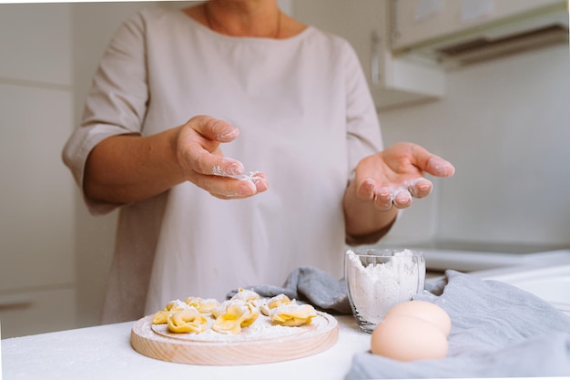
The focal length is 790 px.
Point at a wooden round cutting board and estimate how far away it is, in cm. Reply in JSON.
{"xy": [234, 344], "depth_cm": 69.0}
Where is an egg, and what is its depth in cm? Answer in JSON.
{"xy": [408, 339], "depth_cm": 64.1}
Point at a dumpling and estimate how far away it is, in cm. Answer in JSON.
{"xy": [292, 314], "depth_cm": 74.5}
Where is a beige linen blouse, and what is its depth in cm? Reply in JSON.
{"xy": [274, 138], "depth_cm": 118.3}
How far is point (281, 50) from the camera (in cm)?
127.0
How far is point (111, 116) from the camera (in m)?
1.12
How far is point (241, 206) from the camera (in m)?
1.19
